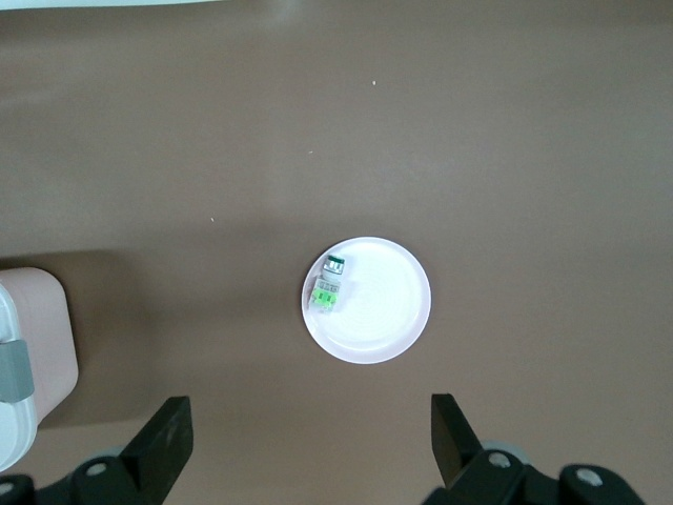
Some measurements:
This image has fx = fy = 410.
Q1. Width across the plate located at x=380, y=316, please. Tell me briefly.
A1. Just about 0.187 m.

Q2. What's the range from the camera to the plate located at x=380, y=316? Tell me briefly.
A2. 0.600 m.

